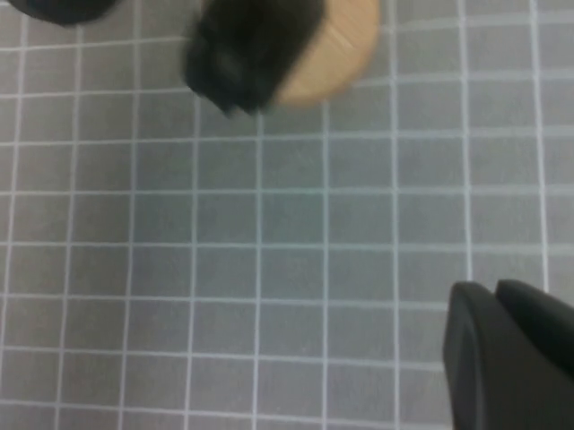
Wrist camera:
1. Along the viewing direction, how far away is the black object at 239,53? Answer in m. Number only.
0.232
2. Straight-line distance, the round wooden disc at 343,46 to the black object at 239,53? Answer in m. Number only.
0.173
